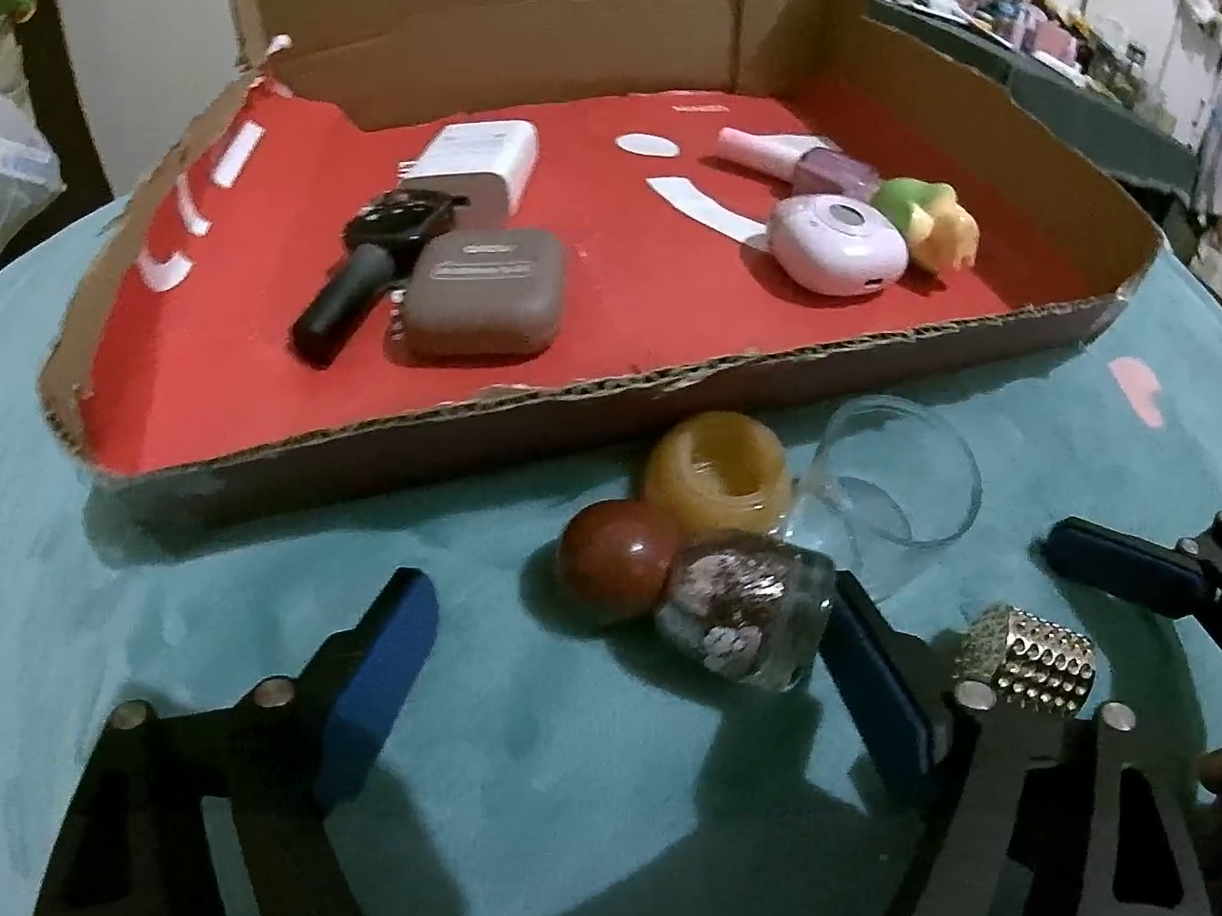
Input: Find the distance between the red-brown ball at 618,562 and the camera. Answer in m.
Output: Roughly 0.106 metres from the viewpoint.
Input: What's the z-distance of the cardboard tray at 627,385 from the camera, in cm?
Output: Maybe 10.7 centimetres.
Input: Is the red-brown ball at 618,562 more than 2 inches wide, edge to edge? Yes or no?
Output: No.
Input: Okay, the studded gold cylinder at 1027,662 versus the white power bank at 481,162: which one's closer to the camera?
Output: The nearer one is the studded gold cylinder.
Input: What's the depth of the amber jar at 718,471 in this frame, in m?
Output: About 0.126 metres from the camera.
